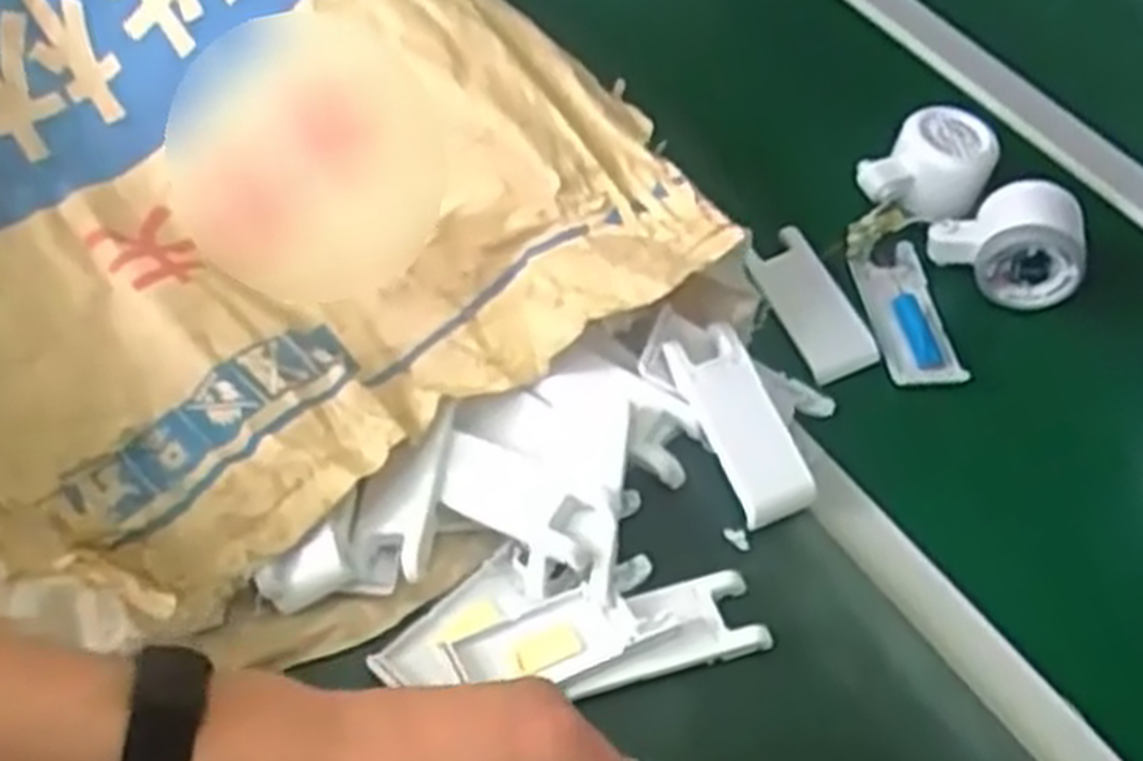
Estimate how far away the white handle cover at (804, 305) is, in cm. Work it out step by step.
Endpoints: (781, 230), (866, 369)
Actual size ≈ 9.1 cm
Size in pixels = sqrt((866 - 781)^2 + (369 - 230)^2) = 163 px
Focal length ≈ 1210 px
Depth = focal length * actual size / size in pixels = 1210 * 9.1 / 163 = 67.6 cm
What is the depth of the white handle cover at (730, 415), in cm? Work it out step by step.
Endpoints: (698, 333), (793, 516)
Actual size ≈ 10.1 cm
Size in pixels = sqrt((793 - 698)^2 + (516 - 333)^2) = 206 px
Depth = focal length * actual size / size in pixels = 1210 * 10.1 / 206 = 59.3 cm
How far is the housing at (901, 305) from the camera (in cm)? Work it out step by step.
Endpoints: (891, 245), (951, 386)
Actual size ≈ 8.7 cm
Size in pixels = sqrt((951 - 891)^2 + (386 - 245)^2) = 153 px
Depth = focal length * actual size / size in pixels = 1210 * 8.7 / 153 = 68.8 cm
